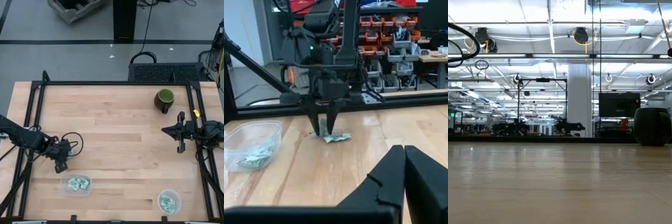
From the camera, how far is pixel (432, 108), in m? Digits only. 0.699
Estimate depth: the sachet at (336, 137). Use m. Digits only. 0.568
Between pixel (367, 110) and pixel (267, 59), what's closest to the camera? pixel (367, 110)
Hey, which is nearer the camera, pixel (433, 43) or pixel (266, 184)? pixel (266, 184)
